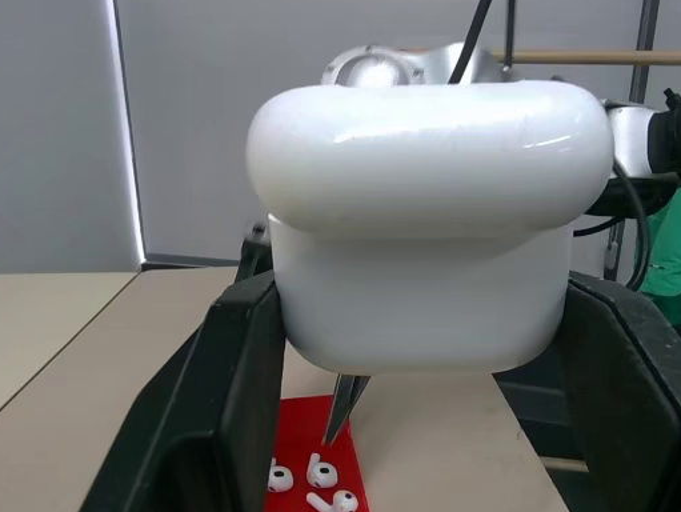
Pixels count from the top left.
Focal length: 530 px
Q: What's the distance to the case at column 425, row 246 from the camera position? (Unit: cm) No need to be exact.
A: 8 centimeters
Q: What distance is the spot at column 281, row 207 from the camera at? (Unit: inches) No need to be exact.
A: 3 inches
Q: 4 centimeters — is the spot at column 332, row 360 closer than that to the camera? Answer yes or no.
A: no
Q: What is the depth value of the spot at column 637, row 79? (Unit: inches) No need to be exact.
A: 42 inches
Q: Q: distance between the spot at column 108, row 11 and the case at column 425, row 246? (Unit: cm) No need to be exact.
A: 138 centimeters
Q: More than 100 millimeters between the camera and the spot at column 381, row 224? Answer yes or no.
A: no
